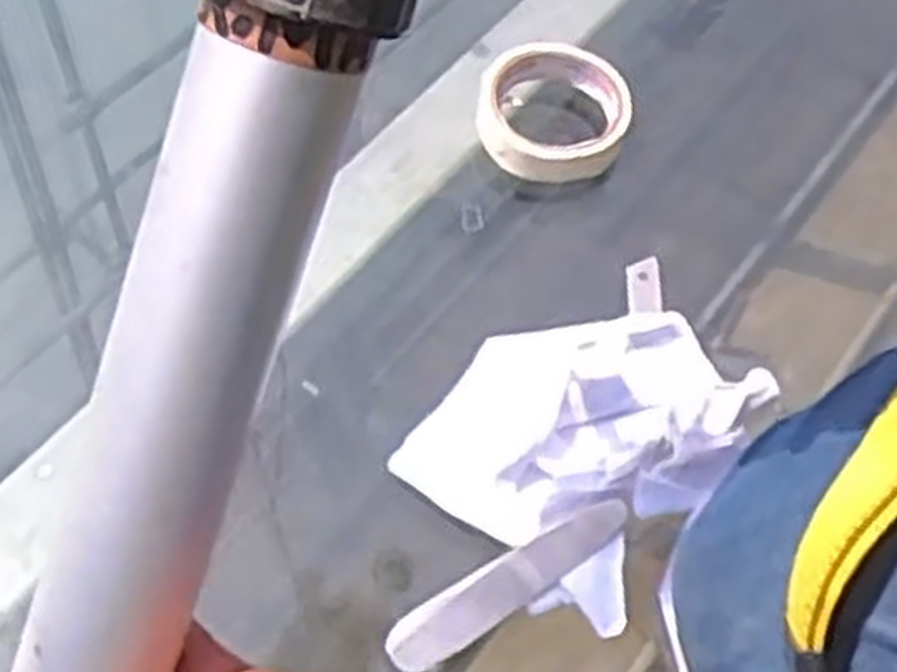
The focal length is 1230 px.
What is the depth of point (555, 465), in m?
0.600
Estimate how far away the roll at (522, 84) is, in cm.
74.8
